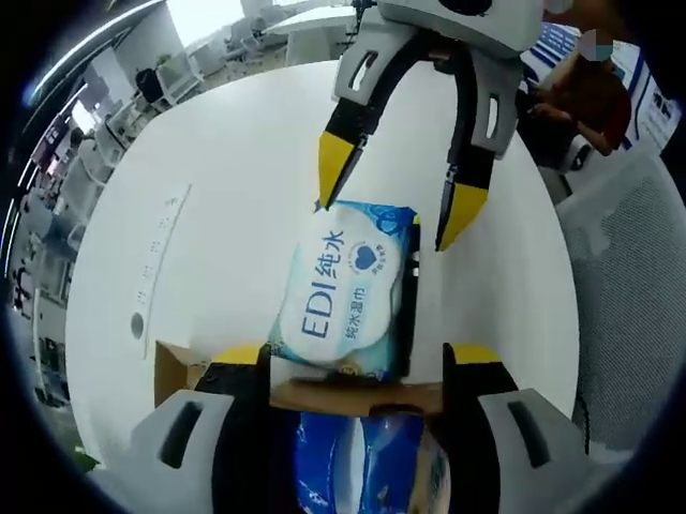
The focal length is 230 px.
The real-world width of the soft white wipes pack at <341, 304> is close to 0.078 m.
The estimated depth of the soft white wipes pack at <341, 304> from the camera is 0.143 m.
